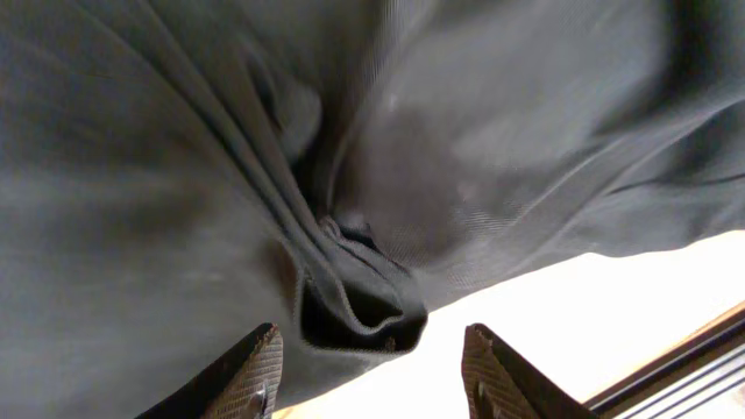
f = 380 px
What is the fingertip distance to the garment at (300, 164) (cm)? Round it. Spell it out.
Seven centimetres
